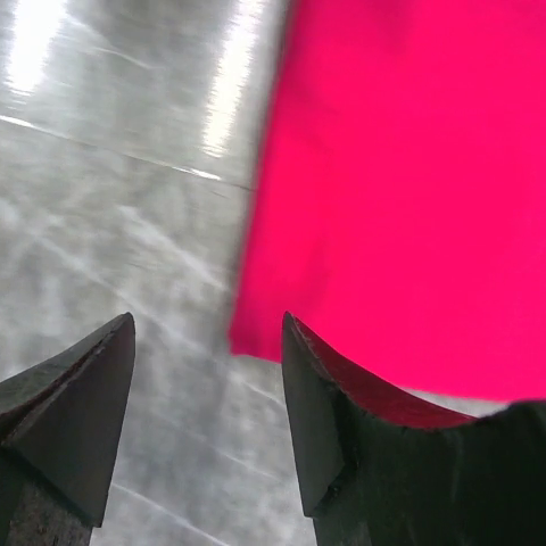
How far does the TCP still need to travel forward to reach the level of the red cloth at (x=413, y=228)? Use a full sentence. The forward offset of the red cloth at (x=413, y=228) from the gripper's fingertips along the gripper's pointing direction is 60 mm.
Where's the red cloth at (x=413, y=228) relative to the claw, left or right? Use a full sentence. With the gripper as reference, the red cloth at (x=413, y=228) sits to the right.
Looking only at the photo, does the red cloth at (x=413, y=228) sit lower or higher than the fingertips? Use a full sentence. In the photo, the red cloth at (x=413, y=228) appears higher than the fingertips.
